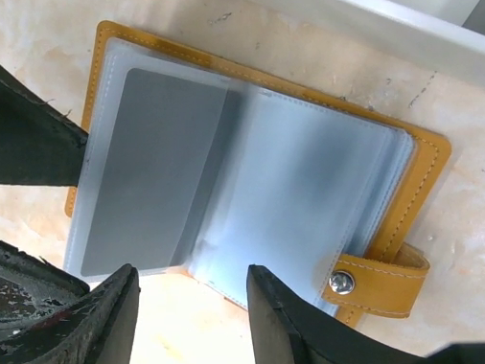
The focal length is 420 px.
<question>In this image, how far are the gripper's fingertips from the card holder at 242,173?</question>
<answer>5.1 cm, roughly.</answer>
